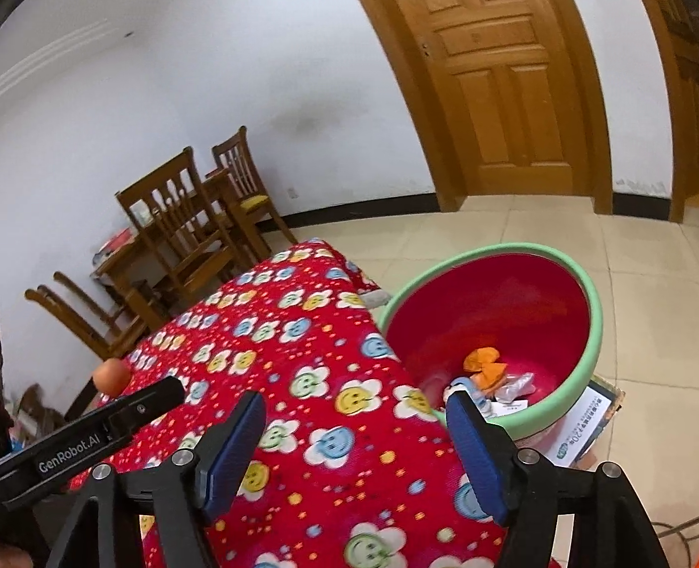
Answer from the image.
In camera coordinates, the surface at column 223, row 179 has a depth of 56.9 in.
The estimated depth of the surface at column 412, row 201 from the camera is 69.8 in.
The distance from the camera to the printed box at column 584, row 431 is 12.6 in.
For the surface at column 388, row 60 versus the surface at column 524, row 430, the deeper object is the surface at column 388, row 60.
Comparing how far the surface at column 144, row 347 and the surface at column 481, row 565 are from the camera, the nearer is the surface at column 481, row 565.
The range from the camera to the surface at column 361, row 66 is 52.9 in.
